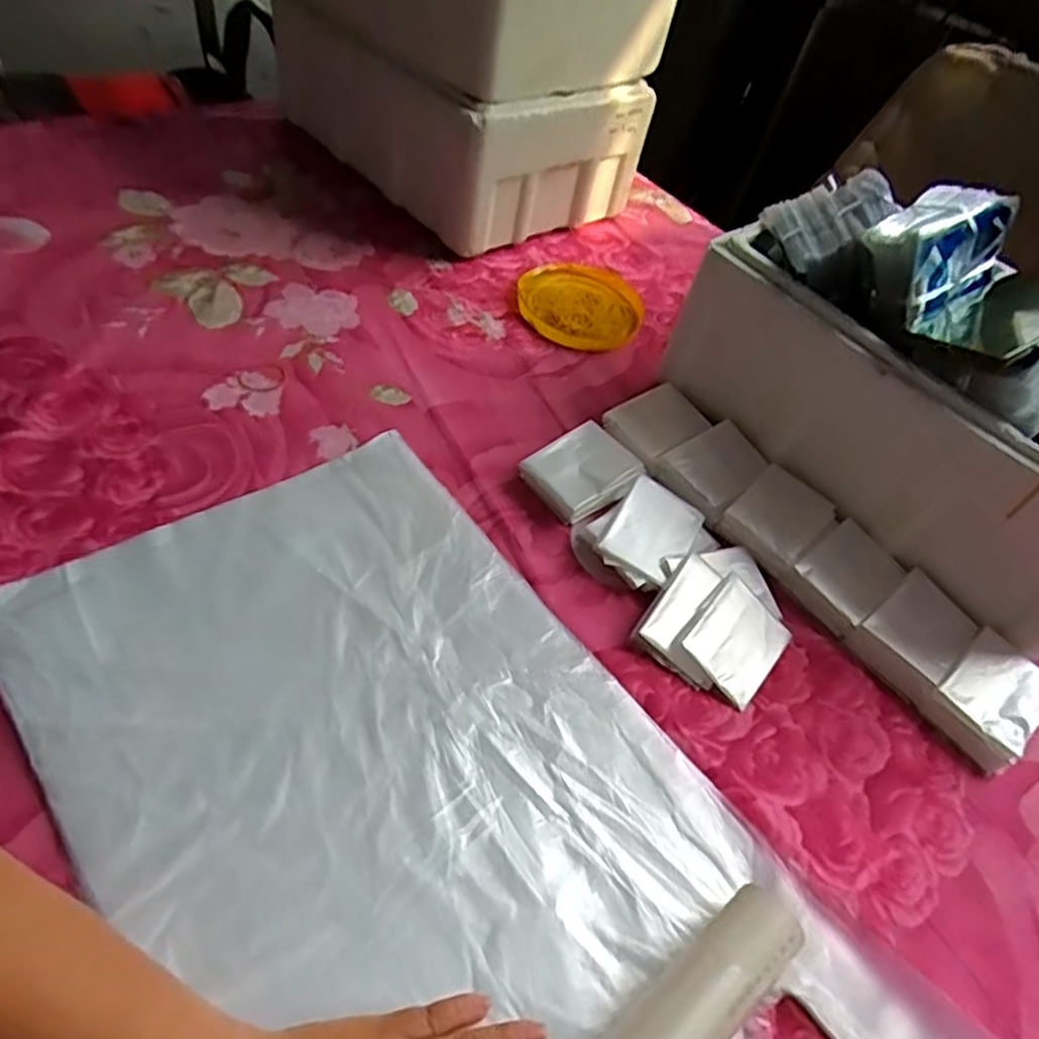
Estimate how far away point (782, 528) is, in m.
0.59
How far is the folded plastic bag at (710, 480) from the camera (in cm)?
61.8
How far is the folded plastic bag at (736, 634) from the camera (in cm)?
52.6
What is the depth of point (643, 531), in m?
0.56
